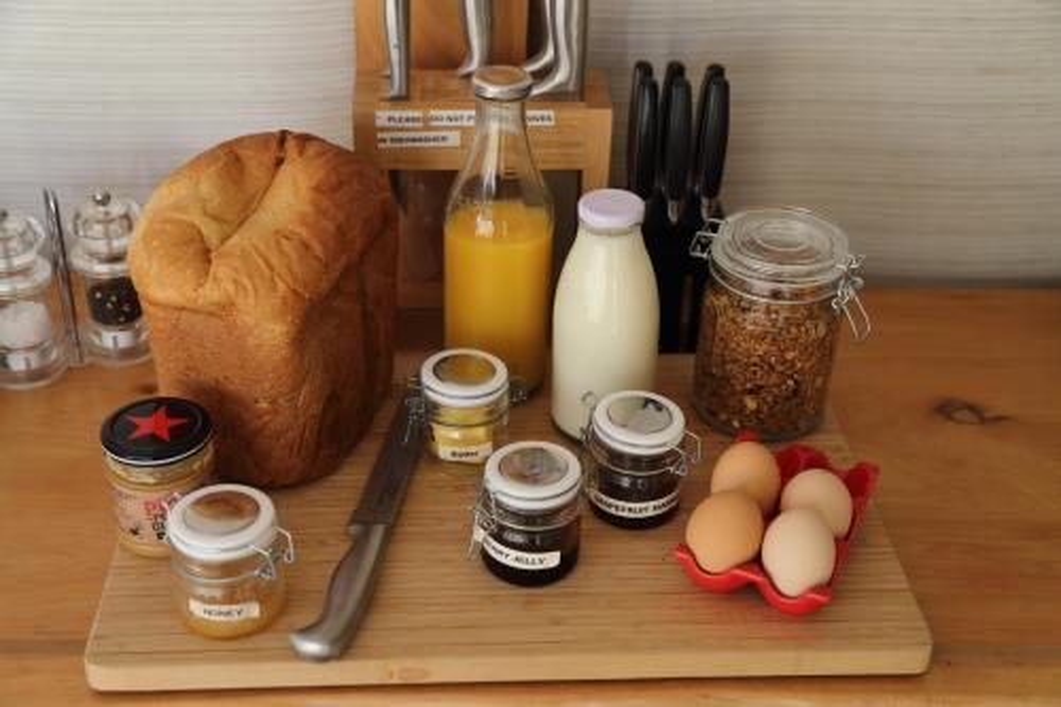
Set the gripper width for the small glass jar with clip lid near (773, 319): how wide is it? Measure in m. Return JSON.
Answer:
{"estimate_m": 0.1}
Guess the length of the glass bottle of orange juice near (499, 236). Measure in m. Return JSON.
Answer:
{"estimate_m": 0.2}
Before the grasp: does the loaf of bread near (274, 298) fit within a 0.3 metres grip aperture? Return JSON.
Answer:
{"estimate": true}
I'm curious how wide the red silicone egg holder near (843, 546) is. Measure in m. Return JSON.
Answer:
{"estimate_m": 0.1}
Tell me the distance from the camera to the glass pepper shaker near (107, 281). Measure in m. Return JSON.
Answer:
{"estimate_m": 1.4}
